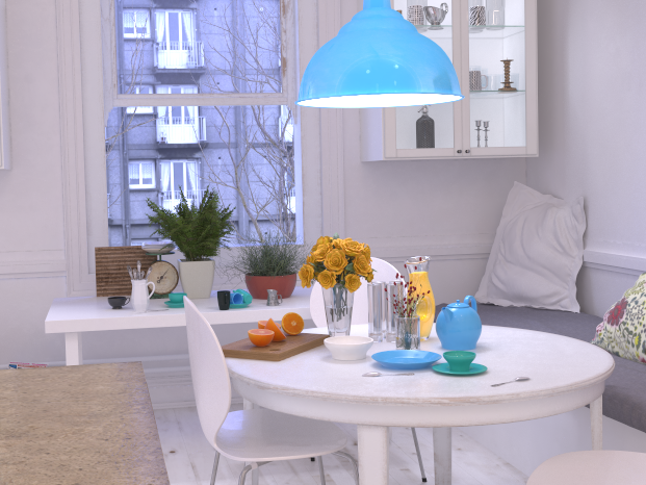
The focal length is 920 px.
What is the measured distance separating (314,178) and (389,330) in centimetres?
205

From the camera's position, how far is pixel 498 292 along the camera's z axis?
4808 mm

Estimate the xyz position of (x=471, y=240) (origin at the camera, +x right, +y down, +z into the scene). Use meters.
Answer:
(0.81, -0.01, 5.09)

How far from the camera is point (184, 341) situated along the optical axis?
15.6 ft

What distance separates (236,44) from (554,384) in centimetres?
307

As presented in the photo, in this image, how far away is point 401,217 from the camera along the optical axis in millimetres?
4997

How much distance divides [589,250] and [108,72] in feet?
8.41

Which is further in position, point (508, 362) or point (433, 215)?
point (433, 215)

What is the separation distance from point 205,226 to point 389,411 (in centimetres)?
210

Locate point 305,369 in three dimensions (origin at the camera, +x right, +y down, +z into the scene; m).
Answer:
(-0.05, 0.35, 2.57)

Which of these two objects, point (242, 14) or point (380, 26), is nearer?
point (380, 26)

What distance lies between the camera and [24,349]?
4.57m

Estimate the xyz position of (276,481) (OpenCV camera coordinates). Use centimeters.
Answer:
(-18, 92, 356)

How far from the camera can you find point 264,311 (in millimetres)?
3818

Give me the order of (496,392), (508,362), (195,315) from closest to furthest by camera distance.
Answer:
1. (496,392)
2. (195,315)
3. (508,362)

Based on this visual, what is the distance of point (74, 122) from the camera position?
4556 mm

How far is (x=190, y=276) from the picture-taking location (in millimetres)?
4161

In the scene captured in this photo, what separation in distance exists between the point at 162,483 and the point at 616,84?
147 inches

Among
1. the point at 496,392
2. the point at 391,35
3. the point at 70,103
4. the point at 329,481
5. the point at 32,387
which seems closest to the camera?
the point at 32,387

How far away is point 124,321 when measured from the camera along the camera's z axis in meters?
3.68

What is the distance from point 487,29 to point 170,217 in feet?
6.10

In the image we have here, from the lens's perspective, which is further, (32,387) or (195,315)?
(195,315)

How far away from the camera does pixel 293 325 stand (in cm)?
299
